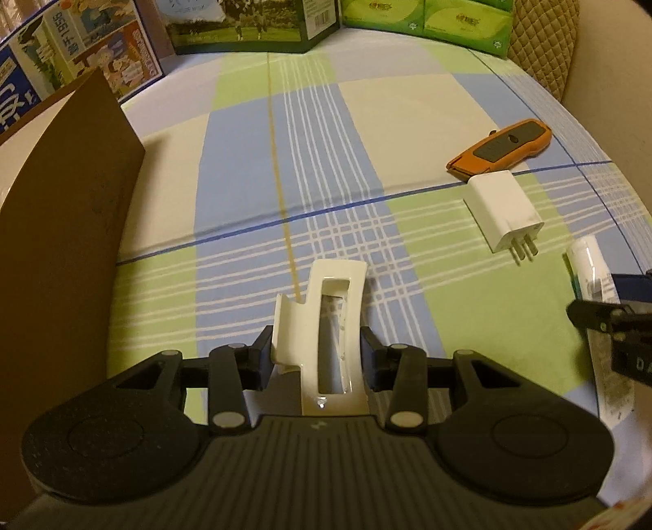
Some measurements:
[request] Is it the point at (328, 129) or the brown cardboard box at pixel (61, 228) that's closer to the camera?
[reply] the brown cardboard box at pixel (61, 228)
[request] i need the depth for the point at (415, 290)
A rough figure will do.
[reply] about 18 cm
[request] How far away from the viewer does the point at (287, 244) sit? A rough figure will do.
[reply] about 21 cm
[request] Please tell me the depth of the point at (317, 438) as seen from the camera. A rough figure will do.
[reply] about 6 cm
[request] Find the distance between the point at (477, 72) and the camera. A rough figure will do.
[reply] about 30 cm
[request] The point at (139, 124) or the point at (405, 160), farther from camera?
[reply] the point at (139, 124)
